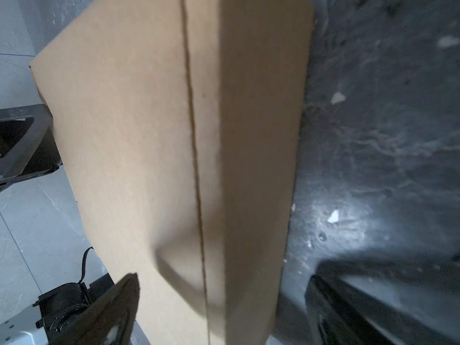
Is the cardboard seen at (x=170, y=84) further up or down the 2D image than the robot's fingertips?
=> The cardboard seen at (x=170, y=84) is further up in the 2D image.
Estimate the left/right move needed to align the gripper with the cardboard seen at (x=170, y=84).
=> It comes to 1.5 centimetres left.
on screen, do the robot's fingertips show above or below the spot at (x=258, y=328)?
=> In the shot, the robot's fingertips are above the spot at (x=258, y=328).
